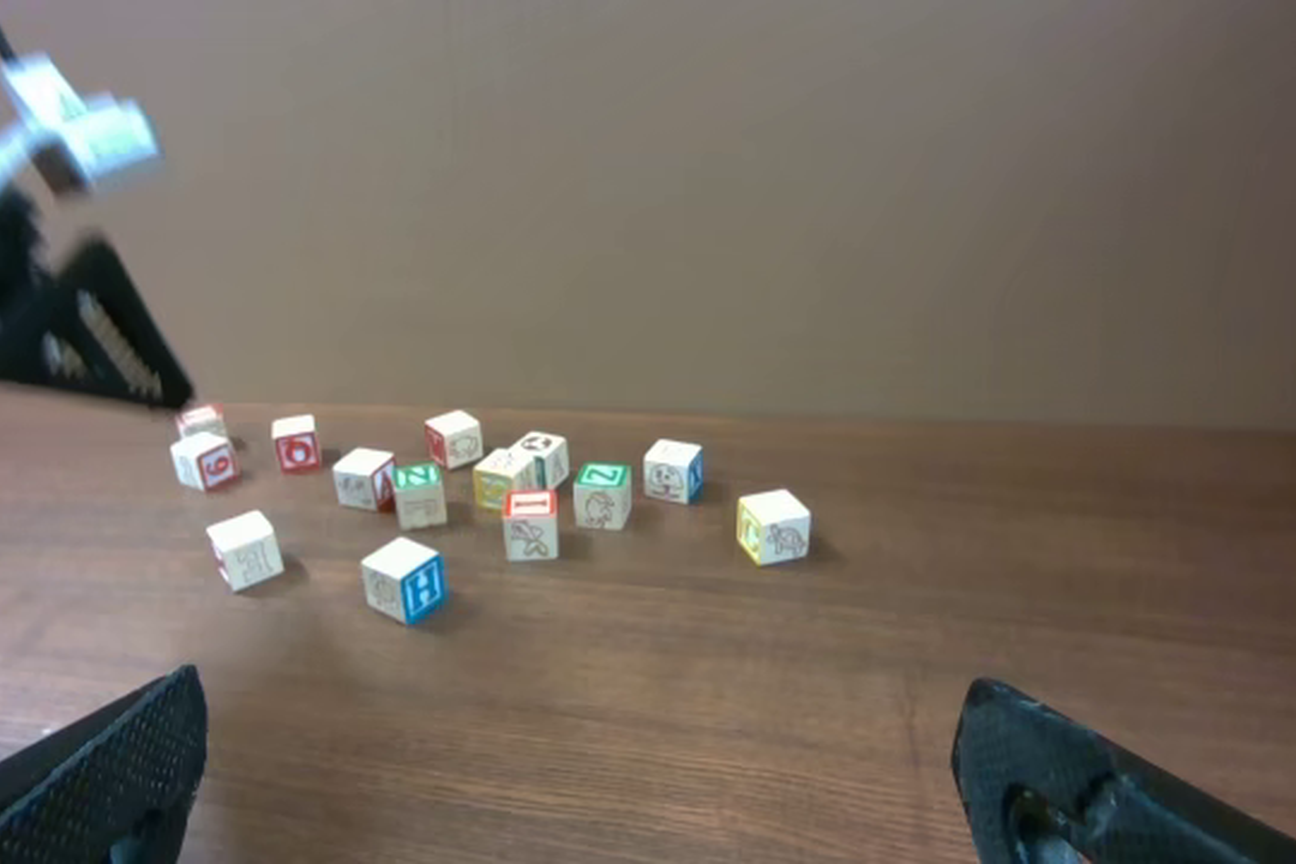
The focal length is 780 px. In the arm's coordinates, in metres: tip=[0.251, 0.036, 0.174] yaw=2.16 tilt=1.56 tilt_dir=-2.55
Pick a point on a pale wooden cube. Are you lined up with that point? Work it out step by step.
Pale wooden cube: pixel (243, 541)
Going straight down, the gripper lands: below the picture
Error right in the picture: about -0.199 m
Error up in the picture: about 0.296 m
Picture right, in the arm's axes = (cos(yaw), sin(yaw)) = (cos(2.16), sin(2.16)) = (-0.556, 0.831)
Picture up, in the arm's axes = (-sin(yaw), cos(yaw)) = (-0.831, -0.556)
Move = error right * picture right + error up * picture up = -0.199 * (-0.556, 0.831) + 0.296 * (-0.831, -0.556) = (-0.135, -0.330) m
Goal = tip + move = (0.251, 0.036) + (-0.135, -0.330) = (0.116, -0.294) m
Length of the move = sqrt((-0.135)^2 + (-0.330)^2) = 0.357 m
Lined up (within 0.02 m)? 0.357 >= 0.02, so no
